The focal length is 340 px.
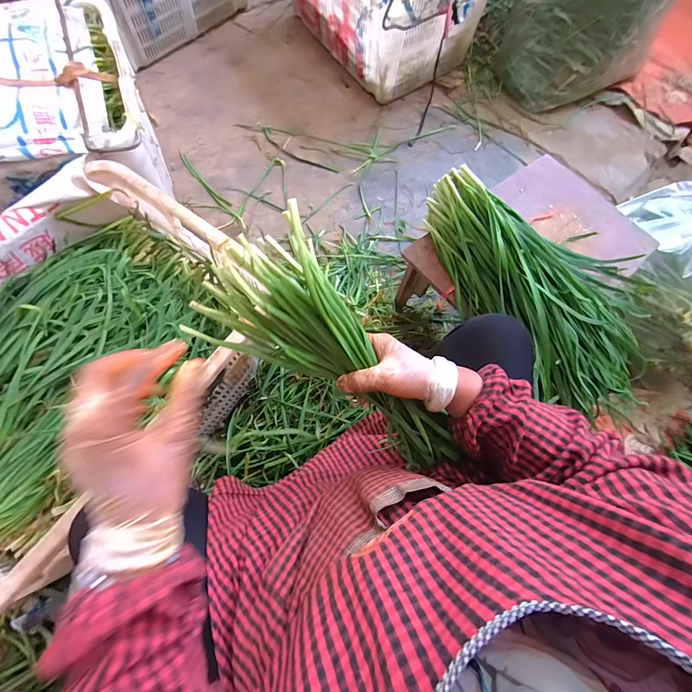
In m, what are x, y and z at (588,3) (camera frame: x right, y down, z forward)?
(0.683, -0.963, 0.964)

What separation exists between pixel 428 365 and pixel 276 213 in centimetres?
86.4

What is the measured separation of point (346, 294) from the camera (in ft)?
2.90

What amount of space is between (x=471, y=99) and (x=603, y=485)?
136.3cm

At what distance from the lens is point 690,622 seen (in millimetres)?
166

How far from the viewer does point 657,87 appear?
127.8cm

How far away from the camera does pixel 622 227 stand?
0.73 meters

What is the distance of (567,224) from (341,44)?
103.5cm

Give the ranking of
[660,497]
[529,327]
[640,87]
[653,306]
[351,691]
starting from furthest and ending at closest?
[640,87], [653,306], [529,327], [660,497], [351,691]

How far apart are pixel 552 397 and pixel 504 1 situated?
1648mm

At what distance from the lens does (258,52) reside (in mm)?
1269

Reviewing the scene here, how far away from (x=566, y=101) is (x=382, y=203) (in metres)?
0.76

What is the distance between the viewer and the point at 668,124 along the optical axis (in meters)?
1.23

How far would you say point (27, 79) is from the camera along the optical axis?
2.310ft

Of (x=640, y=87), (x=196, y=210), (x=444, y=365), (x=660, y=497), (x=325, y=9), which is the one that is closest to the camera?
(x=660, y=497)

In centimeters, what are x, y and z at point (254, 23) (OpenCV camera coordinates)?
(-35.0, -122.9, 130.5)

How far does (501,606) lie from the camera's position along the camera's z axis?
17.6 centimetres

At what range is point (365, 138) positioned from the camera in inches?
46.02

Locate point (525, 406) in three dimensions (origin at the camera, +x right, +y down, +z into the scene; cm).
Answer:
(19.0, 6.4, 36.3)

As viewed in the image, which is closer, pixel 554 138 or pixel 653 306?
pixel 653 306

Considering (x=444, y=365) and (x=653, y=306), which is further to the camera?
(x=653, y=306)

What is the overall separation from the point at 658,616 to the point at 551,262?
557 mm

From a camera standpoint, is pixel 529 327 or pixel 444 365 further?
pixel 529 327
